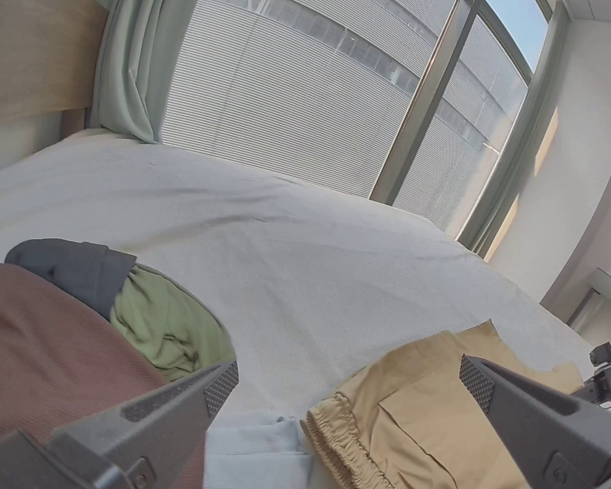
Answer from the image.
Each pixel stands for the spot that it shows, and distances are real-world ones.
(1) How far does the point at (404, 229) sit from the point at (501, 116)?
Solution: Roughly 158.4 centimeters.
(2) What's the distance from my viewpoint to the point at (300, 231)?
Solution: Roughly 58.1 centimeters.
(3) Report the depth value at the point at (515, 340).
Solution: Roughly 41.4 centimeters.
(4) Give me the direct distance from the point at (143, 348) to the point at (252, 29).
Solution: Roughly 125.0 centimeters.
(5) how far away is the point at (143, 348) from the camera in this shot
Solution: Roughly 18.0 centimeters.
